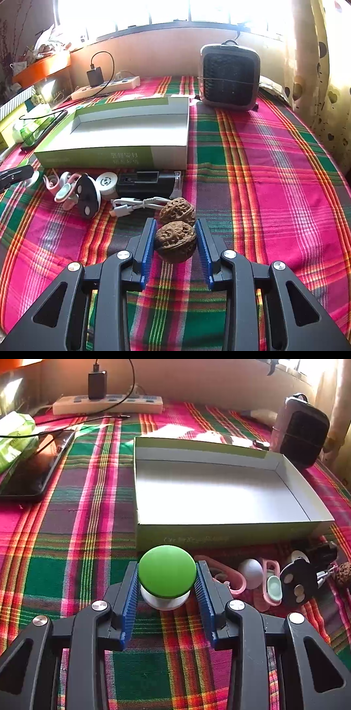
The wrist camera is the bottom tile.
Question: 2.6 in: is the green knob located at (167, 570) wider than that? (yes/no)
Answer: no

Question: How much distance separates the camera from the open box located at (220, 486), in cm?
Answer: Its depth is about 24.9 cm.

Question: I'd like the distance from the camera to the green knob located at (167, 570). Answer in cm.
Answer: The green knob located at (167, 570) sits about 10.8 cm away.

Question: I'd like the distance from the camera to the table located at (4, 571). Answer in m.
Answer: That's 0.132 m.

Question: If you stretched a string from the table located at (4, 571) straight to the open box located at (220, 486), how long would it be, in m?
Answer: approx 0.258 m

